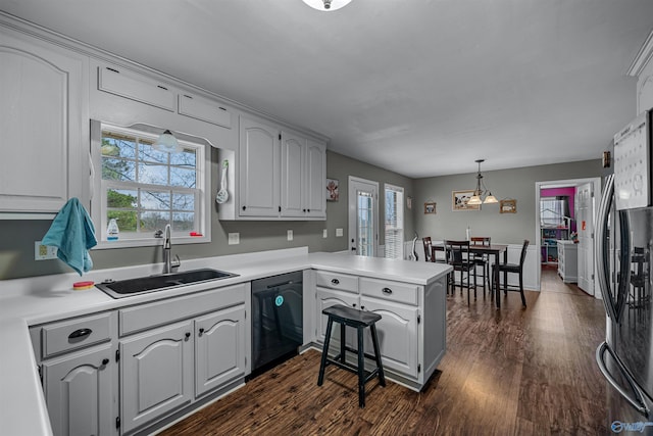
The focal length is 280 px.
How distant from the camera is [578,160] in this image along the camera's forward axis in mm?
4867

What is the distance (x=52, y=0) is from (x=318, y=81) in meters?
1.49

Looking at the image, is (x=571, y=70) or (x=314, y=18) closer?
(x=314, y=18)

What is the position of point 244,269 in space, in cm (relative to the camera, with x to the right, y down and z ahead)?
(-71, 44, 245)

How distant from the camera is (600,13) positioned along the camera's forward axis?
4.73 ft

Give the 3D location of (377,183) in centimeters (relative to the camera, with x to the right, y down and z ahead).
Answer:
(92, -63, 519)

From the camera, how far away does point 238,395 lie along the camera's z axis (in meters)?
2.04

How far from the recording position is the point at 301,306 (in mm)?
2580

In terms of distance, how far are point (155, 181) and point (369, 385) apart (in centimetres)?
232

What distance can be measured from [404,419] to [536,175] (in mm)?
5248

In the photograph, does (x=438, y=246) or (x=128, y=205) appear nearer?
(x=128, y=205)

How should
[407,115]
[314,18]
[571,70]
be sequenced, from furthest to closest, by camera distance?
1. [407,115]
2. [571,70]
3. [314,18]

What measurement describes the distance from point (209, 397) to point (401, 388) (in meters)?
1.37

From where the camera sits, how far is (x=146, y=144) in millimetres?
2242

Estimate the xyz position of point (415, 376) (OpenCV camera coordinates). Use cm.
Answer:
(65, 115, 207)

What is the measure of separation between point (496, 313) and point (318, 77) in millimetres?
3710

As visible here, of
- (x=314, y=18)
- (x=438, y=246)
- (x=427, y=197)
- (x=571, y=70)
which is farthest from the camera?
(x=427, y=197)

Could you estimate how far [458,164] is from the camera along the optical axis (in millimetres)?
5188

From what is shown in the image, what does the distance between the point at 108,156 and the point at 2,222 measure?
0.69m

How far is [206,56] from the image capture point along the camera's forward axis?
1.84 m

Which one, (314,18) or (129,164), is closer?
(314,18)

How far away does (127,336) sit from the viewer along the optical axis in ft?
5.09

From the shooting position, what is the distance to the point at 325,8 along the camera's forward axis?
1.27 meters
